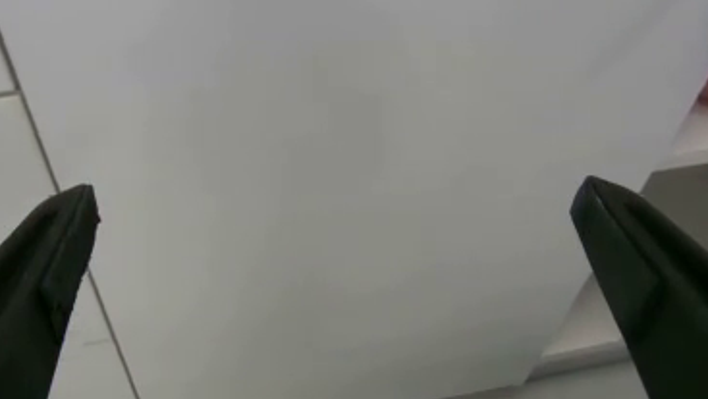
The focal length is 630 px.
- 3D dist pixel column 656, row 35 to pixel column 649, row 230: 24.3 centimetres.
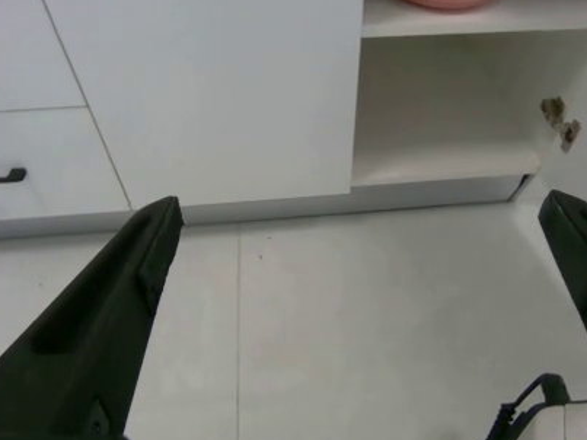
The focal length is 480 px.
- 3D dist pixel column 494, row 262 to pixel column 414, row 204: 18.5 centimetres.
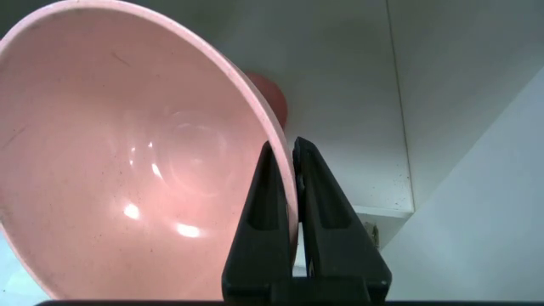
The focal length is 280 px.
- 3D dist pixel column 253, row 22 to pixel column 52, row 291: 47.5 centimetres.
